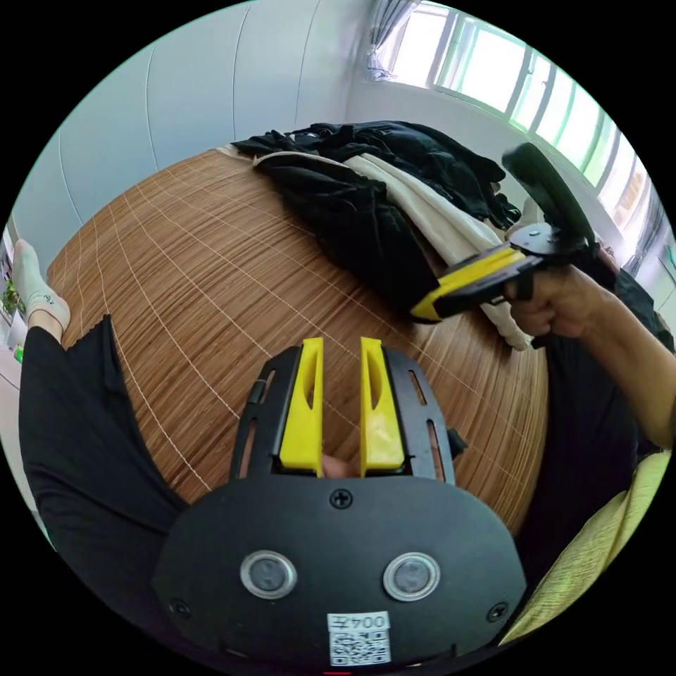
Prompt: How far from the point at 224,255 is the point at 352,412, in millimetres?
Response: Between the point at 352,412 and the point at 224,255, the distance is 257 millimetres.

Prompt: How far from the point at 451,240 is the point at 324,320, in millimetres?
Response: Between the point at 324,320 and the point at 451,240, the distance is 252 millimetres.

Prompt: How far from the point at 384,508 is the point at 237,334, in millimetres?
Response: Between the point at 237,334 and the point at 384,508, the distance is 195 millimetres.

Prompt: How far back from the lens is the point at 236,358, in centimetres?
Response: In camera coordinates, the point at 236,358 has a depth of 17.8 centimetres.

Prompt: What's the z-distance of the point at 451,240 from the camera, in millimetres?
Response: The z-distance from the camera to the point at 451,240 is 269 millimetres.

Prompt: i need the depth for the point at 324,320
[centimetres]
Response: The point at 324,320 appears at a camera distance of 21.2 centimetres.

